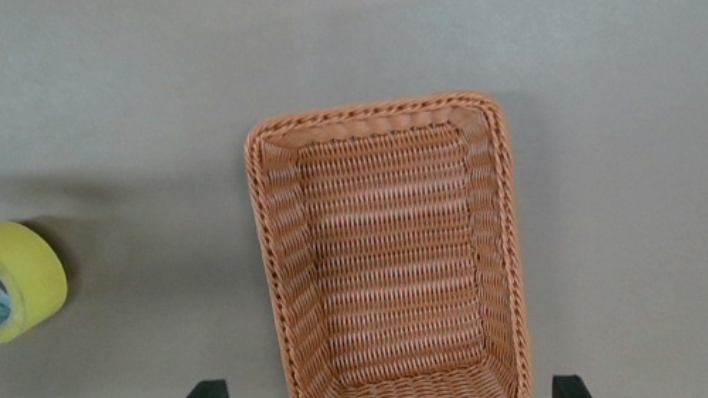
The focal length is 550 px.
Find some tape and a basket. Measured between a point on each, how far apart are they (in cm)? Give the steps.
Tape: at (16, 283), depth ≈ 51.2 cm
Basket: at (385, 286), depth ≈ 59.2 cm
Difference across the image ≈ 34.4 cm
Depth difference = 59.2 - 51.2 = 8.0 cm
Distance = √(difference across the image² + depth difference²) = √(34.4² + 8.0²) = 35.3 cm
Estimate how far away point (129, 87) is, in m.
0.551
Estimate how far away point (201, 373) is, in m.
0.608
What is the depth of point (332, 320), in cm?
59.7
